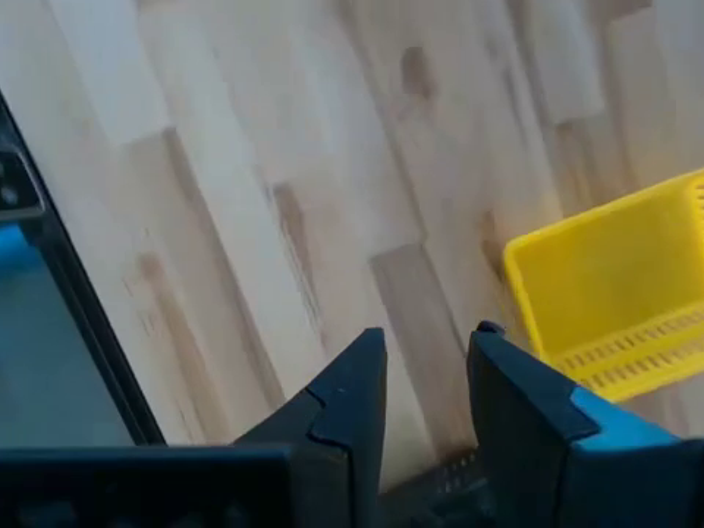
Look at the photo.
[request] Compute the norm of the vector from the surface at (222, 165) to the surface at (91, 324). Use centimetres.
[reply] 14.4
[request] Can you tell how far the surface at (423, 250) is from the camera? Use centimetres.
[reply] 31.7
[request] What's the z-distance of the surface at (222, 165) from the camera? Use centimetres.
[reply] 31.2
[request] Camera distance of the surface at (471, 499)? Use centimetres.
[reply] 32.5
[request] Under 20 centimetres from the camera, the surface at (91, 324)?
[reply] no
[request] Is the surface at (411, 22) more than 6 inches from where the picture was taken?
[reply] yes
